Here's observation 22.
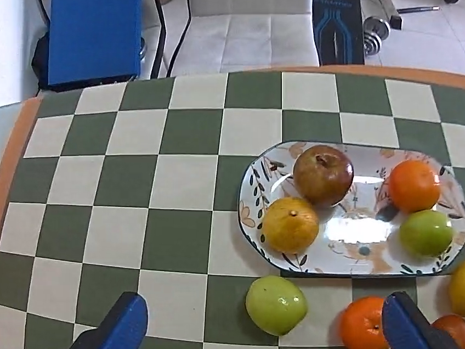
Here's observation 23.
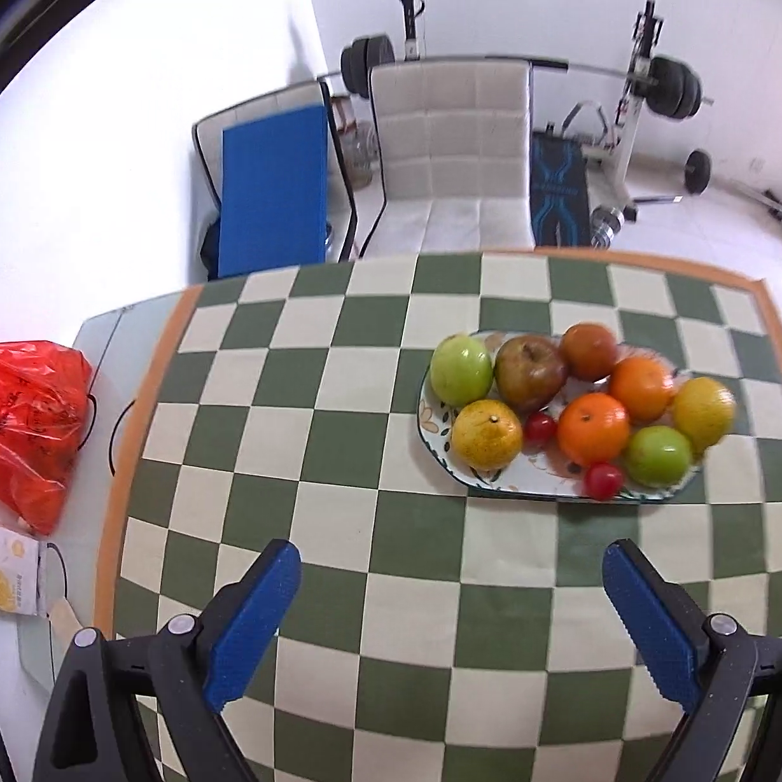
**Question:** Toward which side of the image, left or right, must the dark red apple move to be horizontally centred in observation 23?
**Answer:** left

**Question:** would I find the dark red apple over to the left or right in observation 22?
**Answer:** right

